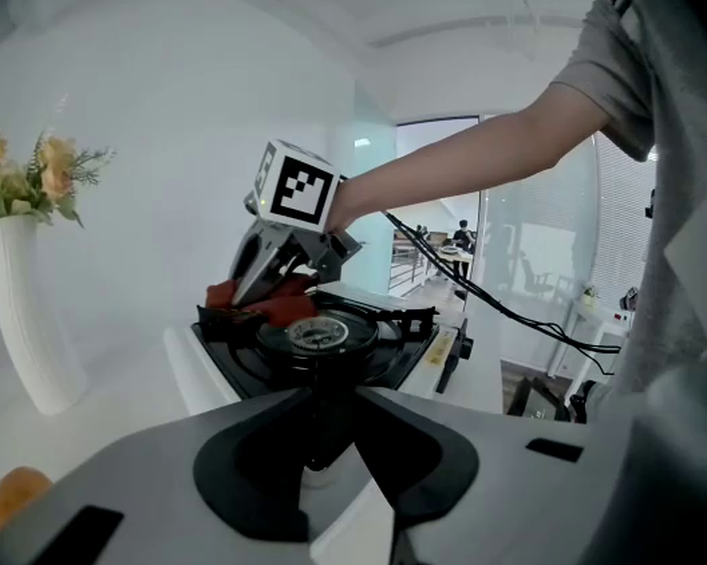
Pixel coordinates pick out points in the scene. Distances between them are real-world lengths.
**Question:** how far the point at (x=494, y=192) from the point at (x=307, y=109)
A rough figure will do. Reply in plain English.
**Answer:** The estimated distance from the point at (x=307, y=109) to the point at (x=494, y=192) is 168 centimeters.

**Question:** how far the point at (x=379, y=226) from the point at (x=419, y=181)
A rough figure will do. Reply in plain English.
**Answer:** The estimated distance from the point at (x=419, y=181) to the point at (x=379, y=226) is 183 centimeters.

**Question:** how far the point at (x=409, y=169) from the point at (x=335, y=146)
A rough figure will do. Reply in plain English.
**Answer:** The estimated distance from the point at (x=335, y=146) to the point at (x=409, y=169) is 137 centimeters.

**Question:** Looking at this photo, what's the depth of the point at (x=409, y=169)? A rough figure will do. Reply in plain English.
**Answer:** From the viewpoint of this photo, the point at (x=409, y=169) is 21 centimeters away.

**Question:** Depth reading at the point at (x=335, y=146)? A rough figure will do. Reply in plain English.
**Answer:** The point at (x=335, y=146) is at a depth of 128 centimeters.

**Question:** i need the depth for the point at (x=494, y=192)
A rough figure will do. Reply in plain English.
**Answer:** The camera's distance to the point at (x=494, y=192) comes out to 159 centimeters.

